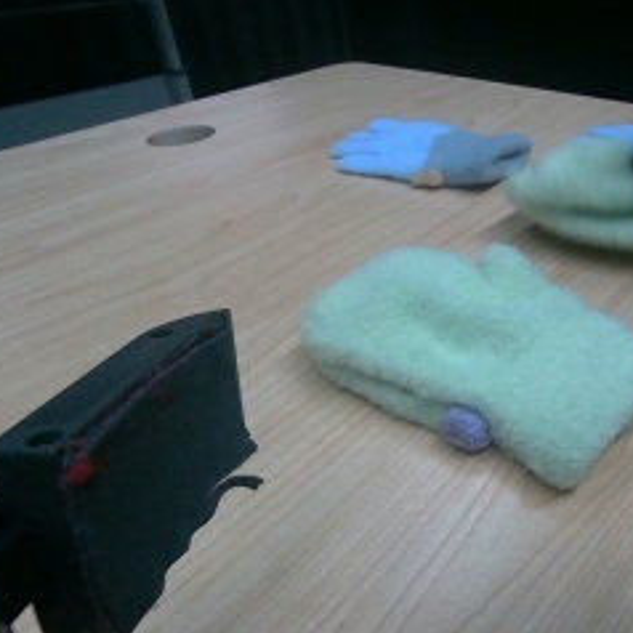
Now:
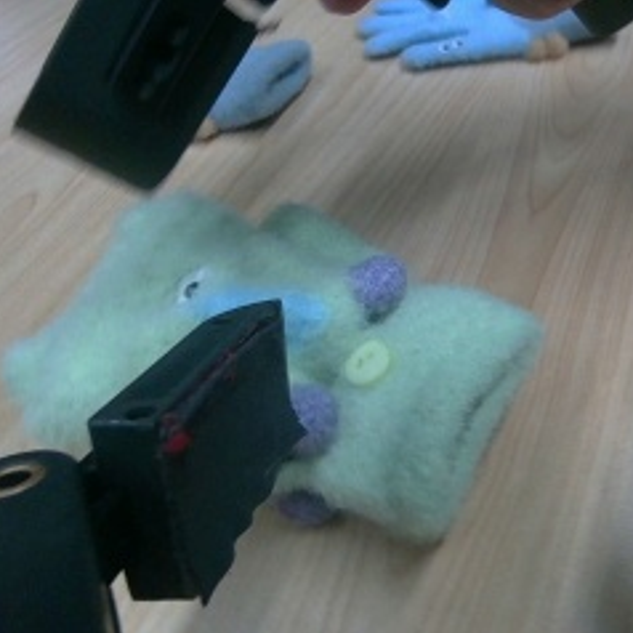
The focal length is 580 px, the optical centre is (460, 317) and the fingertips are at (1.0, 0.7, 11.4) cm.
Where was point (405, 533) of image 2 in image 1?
[544, 476]
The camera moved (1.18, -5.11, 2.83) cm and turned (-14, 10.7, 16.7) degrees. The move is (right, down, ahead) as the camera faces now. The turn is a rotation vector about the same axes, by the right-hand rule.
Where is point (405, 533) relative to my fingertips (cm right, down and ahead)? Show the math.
In image 1: (544, 476)
Lens distortion: small
With the camera's turn undone = (544, 476) rotated by (14, -10.7, -16.7) degrees = (455, 317)
Shift in y = 317 − 533 = -216 px
Pixels from centre = 317 − 317 = 0 px
Depth = (focal length × move down − pixels from centre × move ahead) / shift = (580 × (-5.11) − 0 × 2.83) / (-216) = (-2963.8 − 0) / (-216) = -2963.8 / (-216) = 13.7 cm
Right of the camera = (x − centre x) × depth / focal length = (405 − 460) × 13.7 / 580 = -1.3 cm
Down from the camera = (y − centre y) × depth / focal length = (533 − 317) × 13.7 / 580 = 5.1 cm
From the fingertips = (right, down, depth) − fingertips = (-1.3, 5.1, 13.7) − (1.0, 0.7, 11.4) = (-2.3, 4.4, 2.3) cm
Between the fingers? no
